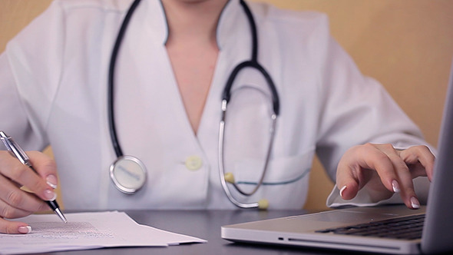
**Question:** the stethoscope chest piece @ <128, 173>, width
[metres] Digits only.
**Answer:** 0.044

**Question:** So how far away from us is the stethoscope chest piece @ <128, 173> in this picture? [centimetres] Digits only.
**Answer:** 100.0

